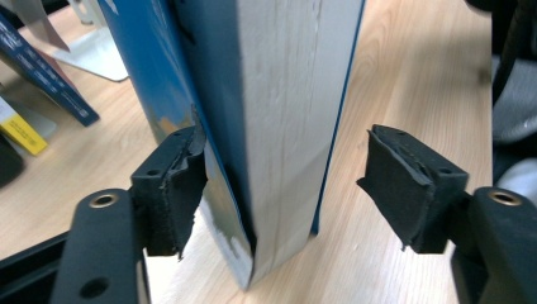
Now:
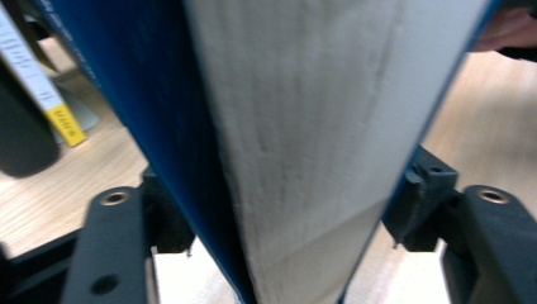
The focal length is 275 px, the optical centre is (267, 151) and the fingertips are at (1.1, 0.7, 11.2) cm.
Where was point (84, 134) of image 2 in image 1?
[45, 142]
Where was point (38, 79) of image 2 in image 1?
out of view
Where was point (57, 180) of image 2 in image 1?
[28, 188]
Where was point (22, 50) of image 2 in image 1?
out of view
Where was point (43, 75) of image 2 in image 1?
out of view
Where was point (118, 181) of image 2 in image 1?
[91, 180]
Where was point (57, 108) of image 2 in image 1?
[11, 120]
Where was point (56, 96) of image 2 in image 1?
[7, 110]
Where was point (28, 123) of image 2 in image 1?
out of view
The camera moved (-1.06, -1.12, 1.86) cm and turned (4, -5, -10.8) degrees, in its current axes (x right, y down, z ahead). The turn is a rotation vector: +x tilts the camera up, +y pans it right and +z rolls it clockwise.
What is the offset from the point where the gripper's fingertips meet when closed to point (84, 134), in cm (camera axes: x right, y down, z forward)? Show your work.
Match in image 1: (45, 142)
Lens distortion: small, but the shift is too small to rely on once the turn is undone
Depth: about 23.6 cm
Right of the camera: about -15.9 cm
Down from the camera: about -1.4 cm
Offset = (right, down, depth) - fingertips = (-15.9, -1.4, 23.6) - (1.1, 0.7, 11.2) = (-17.0, -2.1, 12.4) cm
Would closing now pinch that exact spot? no
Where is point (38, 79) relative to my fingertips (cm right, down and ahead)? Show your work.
Match in image 1: out of view, so can't triangulate
Depth: about 19.2 cm
Right of the camera = (x - centre x) * depth / focal length = (38 - 267) * 19.2 / 275 = -16.0 cm
Down from the camera = (y - centre y) * depth / focal length = (79 - 151) * 19.2 / 275 = -5.0 cm
Offset = (right, down, depth) - fingertips = (-16.0, -5.0, 19.2) - (1.1, 0.7, 11.2) = (-17.1, -5.7, 8.0) cm
Would closing now pinch that exact spot? no
